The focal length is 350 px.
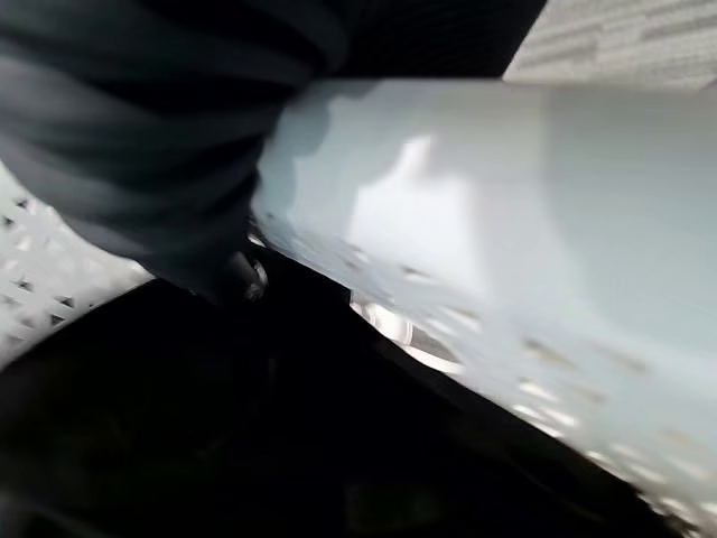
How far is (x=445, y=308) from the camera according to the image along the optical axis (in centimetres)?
5.9

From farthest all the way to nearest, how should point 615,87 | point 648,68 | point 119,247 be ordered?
point 648,68 > point 119,247 > point 615,87

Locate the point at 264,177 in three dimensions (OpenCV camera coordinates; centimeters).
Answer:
(-1.5, -2.1, 6.9)

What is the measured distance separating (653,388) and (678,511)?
0.179 ft

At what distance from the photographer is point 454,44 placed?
68 millimetres

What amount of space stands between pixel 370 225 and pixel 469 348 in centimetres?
3.0

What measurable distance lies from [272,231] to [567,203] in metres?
0.056

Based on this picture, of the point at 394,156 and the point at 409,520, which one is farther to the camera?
the point at 409,520

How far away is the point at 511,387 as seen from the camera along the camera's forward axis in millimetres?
67

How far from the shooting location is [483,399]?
0.310ft

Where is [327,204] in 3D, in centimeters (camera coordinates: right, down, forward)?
(-0.2, -1.4, 6.1)

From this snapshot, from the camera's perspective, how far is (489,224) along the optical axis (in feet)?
0.148

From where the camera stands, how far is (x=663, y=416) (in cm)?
4.4

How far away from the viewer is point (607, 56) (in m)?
0.633

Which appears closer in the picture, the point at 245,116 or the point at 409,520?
the point at 245,116

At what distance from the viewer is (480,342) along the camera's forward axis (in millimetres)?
60

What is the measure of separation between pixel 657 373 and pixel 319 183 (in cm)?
5.2

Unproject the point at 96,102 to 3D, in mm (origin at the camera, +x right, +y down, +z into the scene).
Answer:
(-29, -22, 43)

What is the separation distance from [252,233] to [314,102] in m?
0.040

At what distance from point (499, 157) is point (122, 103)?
4.7 centimetres

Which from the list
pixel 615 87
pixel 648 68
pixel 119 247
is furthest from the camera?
pixel 648 68

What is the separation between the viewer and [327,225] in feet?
0.204
